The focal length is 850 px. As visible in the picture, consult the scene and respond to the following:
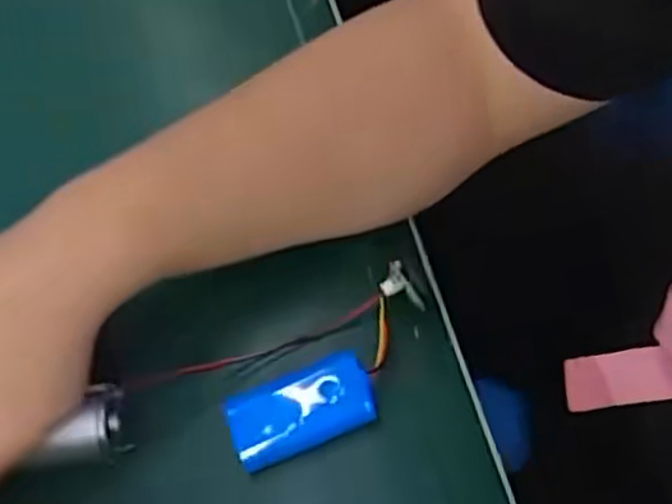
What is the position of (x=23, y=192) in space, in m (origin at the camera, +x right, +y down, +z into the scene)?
(-0.231, -0.044, 0.653)

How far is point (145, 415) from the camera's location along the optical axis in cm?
40.1

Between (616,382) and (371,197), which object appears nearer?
(371,197)

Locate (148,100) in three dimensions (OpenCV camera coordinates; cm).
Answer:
(-14.0, -11.4, 65.5)

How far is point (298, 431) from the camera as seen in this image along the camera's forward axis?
0.381 meters

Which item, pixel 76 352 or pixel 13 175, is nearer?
pixel 76 352

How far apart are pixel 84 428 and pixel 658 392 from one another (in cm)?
30.2

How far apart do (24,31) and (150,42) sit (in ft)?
0.272

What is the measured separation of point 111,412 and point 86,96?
328 millimetres

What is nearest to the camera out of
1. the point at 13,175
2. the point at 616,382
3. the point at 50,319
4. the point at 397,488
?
the point at 50,319

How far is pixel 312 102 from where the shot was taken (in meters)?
0.386

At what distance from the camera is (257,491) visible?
0.395 meters

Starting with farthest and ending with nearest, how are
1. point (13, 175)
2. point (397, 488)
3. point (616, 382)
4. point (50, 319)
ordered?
point (13, 175) > point (616, 382) > point (397, 488) > point (50, 319)

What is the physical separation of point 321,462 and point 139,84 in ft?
1.184

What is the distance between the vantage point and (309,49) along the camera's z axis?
40.7 cm

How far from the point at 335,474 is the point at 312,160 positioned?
147mm

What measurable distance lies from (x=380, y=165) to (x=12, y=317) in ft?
0.562

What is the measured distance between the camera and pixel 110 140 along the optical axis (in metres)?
0.662

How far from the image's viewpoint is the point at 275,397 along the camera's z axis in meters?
0.393

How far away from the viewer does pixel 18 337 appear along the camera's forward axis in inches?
13.85

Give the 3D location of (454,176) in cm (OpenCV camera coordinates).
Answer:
(5.9, -3.8, 42.3)

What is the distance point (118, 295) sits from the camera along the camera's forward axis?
0.370m

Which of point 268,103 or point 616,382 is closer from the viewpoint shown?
point 268,103
